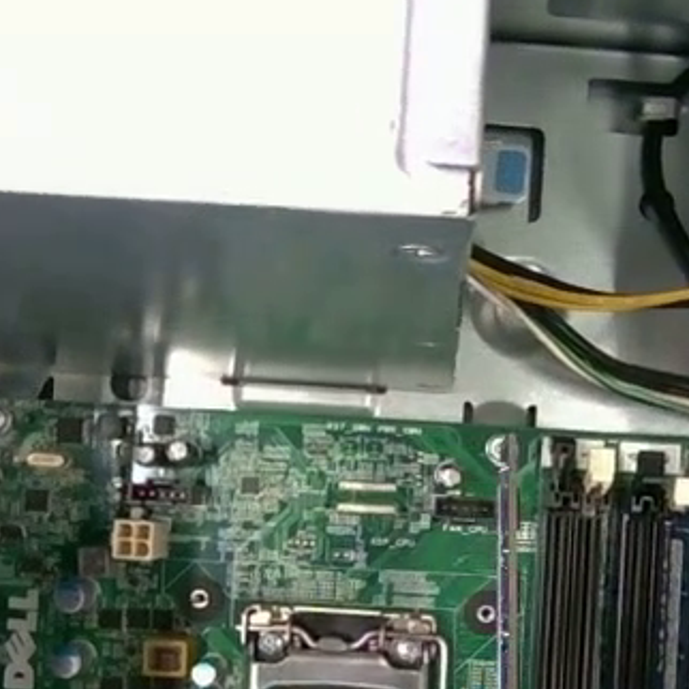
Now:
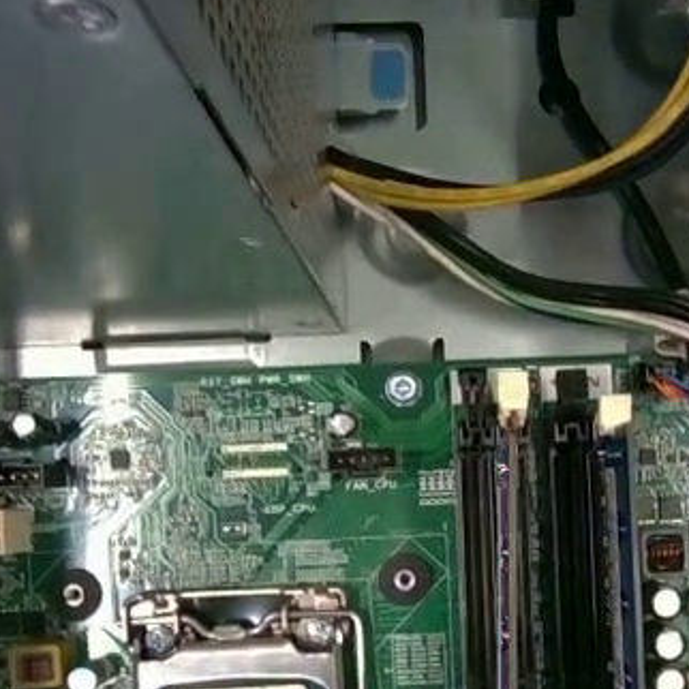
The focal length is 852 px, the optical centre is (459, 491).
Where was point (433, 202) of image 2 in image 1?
[554, 300]
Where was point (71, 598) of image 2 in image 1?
[197, 601]
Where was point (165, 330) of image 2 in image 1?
[296, 376]
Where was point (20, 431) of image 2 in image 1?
[173, 455]
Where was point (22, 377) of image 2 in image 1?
[171, 405]
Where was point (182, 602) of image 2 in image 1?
[294, 615]
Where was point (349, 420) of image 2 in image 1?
[456, 474]
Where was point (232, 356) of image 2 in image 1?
[351, 403]
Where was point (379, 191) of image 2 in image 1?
[505, 284]
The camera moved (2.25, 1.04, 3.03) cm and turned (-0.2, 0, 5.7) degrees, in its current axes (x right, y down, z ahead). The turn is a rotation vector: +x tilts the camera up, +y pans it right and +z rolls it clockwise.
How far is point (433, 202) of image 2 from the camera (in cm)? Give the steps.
In image 1: (554, 300)
Lens distortion: small
With the camera's turn undone = (554, 300) rotated by (0.2, 0, -5.7) degrees = (534, 288)
Disparity in x = 534 - 433 = 101 px
Pixels from centre = 534 - 459 = 75 px
Depth = (focal length * move right - pixels from centre * move ahead) / disparity = (852 * 2.25 - 75 * 3.03) / 101 = (1917 - 227.25) / 101 = 1689.75 / 101 = 16.7 cm
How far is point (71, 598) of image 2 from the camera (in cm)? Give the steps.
In image 1: (197, 601)
Lens distortion: small
With the camera's turn undone = (197, 601) rotated by (0.2, 0, -5.7) degrees = (209, 623)
Disparity in x = 209 - 71 = 138 px
Pixels from centre = 209 - 459 = -250 px
Depth = (focal length * move right - pixels from centre * move ahead) / disparity = (852 * 2.25 - (-250) * 3.03) / 138 = (1917 - (-757.5)) / 138 = 2674.5 / 138 = 19.4 cm
